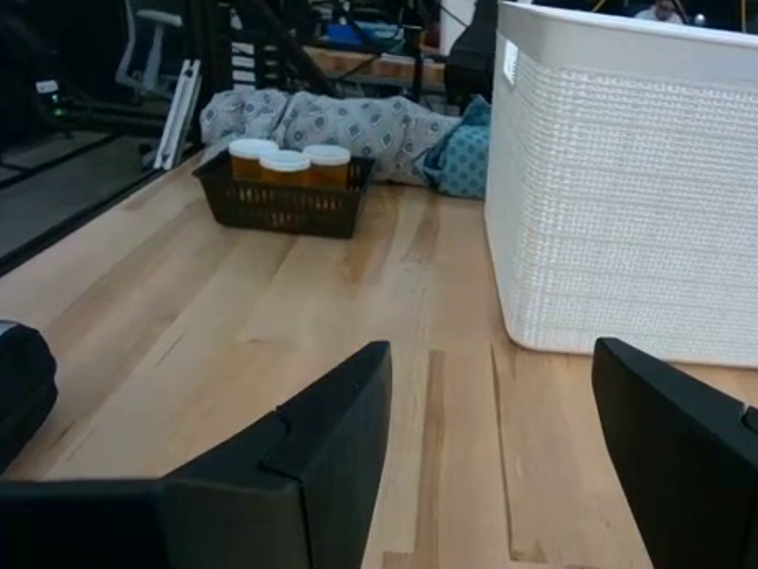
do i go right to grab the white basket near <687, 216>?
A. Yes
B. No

A. Yes

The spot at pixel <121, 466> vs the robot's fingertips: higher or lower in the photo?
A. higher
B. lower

B. lower

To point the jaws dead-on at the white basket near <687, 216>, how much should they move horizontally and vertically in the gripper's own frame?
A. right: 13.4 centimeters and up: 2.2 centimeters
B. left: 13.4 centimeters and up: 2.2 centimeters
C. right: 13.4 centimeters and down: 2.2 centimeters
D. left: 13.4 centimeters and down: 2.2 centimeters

C. right: 13.4 centimeters and down: 2.2 centimeters

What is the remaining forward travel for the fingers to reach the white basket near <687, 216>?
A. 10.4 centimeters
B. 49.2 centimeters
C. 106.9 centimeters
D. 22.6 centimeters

D. 22.6 centimeters

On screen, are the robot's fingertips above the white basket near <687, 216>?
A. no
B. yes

A. no

